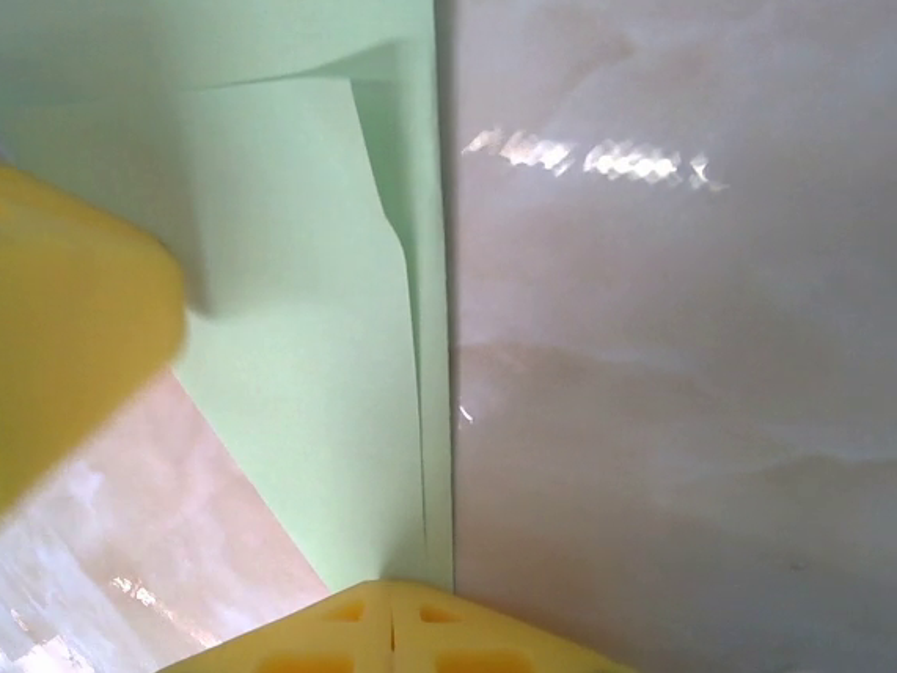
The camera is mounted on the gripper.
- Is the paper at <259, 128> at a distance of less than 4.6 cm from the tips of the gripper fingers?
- no
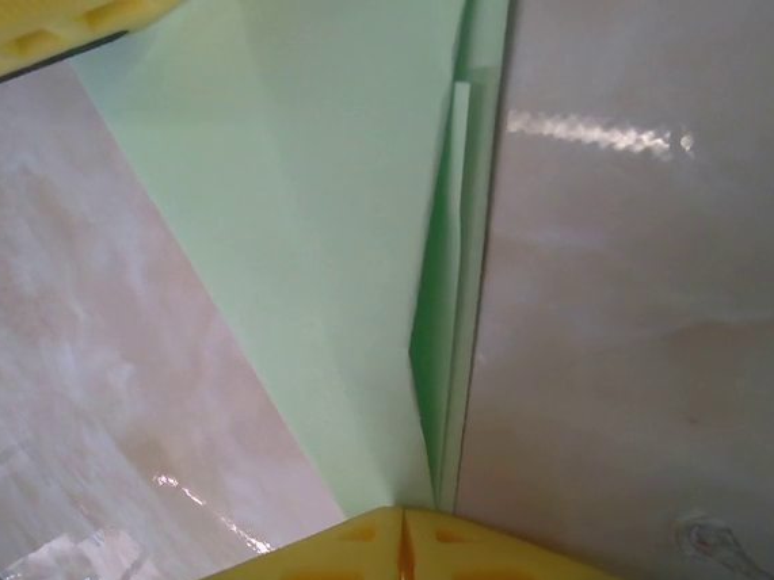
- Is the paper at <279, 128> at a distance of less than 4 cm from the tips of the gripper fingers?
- no
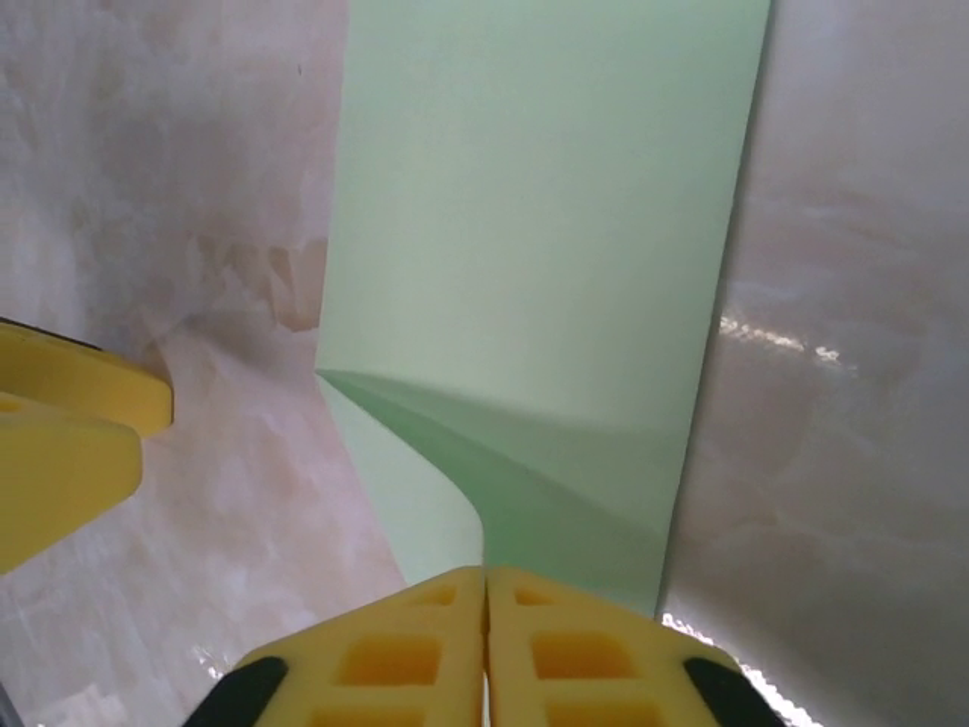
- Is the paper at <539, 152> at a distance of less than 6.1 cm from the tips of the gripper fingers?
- no
